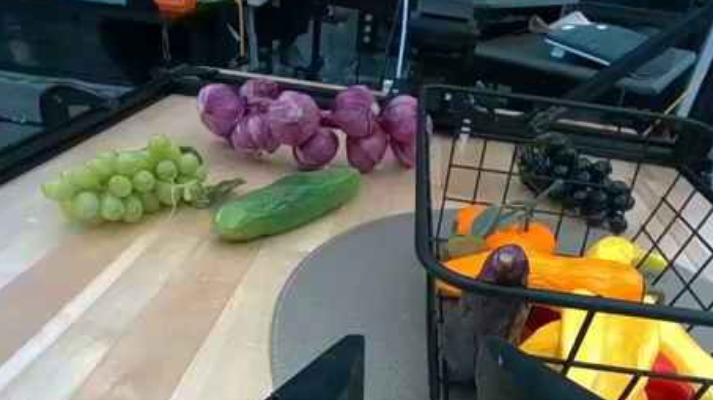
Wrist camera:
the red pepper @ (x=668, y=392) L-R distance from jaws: 14.6 centimeters to the right
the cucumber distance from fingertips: 33.9 centimeters
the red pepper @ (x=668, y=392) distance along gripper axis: 13.7 centimeters
